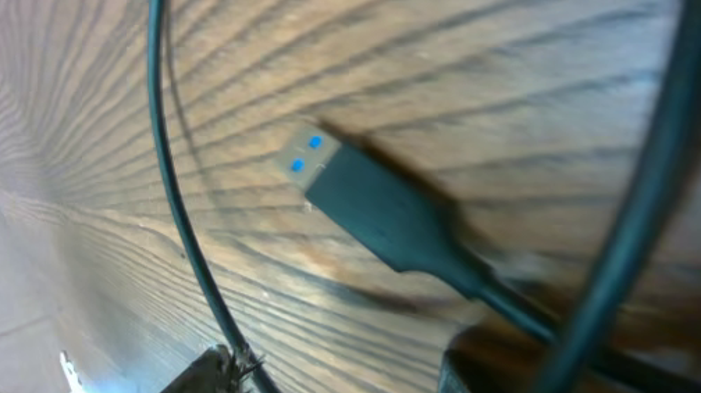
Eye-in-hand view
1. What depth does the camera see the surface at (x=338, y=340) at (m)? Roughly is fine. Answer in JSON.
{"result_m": 0.12}
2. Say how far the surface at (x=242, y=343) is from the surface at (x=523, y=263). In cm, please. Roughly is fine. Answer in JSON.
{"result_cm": 11}
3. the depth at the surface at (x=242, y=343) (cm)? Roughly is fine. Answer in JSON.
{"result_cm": 16}
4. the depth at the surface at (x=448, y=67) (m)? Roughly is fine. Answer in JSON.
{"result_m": 0.07}
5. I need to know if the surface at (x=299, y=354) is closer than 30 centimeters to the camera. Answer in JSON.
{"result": true}
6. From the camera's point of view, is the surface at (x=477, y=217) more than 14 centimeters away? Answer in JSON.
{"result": false}
